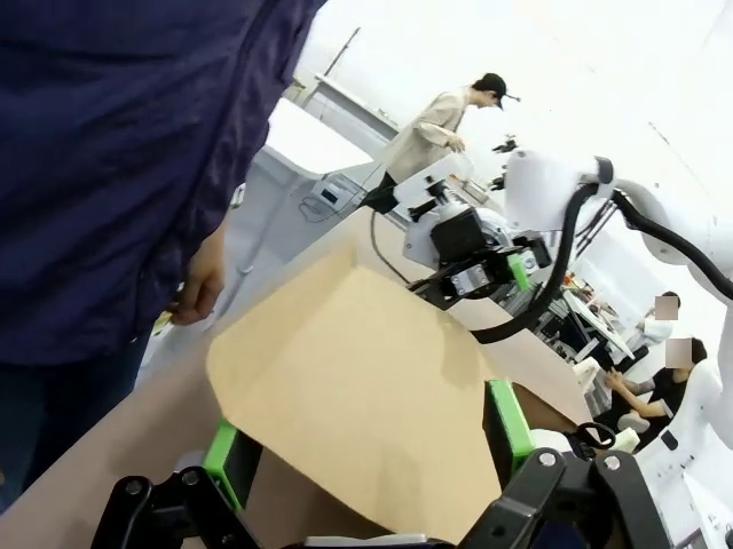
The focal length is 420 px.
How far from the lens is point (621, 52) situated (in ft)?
9.846

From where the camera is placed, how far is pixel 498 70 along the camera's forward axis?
3.405 meters

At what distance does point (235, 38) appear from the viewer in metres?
0.205

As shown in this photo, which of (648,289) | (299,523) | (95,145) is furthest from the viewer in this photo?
(648,289)

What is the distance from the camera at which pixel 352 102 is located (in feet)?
9.807

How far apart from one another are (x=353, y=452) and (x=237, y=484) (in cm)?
6.4

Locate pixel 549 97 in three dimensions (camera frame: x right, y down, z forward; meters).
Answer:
(1.703, -1.719, 3.398)

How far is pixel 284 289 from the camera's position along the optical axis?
21.2 centimetres

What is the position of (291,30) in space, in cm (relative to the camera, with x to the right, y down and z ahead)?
(-5.3, -17.4, 25.0)

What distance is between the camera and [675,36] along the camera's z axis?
2.718m

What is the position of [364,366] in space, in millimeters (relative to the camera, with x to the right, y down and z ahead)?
(-2, 47, 222)

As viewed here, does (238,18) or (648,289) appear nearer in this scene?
(238,18)

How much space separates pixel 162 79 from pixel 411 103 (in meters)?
3.914

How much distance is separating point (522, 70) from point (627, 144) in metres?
1.261

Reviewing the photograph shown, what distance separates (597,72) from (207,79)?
13.635 feet

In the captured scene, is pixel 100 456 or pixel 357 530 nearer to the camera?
pixel 100 456

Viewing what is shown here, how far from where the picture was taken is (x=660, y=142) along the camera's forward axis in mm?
3252

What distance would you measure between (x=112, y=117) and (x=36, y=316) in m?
0.126

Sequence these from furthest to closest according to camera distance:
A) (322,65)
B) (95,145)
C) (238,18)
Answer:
(322,65) > (238,18) > (95,145)

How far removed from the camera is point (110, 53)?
5.58 inches

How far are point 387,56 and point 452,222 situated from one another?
149.22 inches

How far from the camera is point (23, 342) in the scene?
18.7 cm

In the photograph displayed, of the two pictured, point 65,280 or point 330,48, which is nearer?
point 65,280
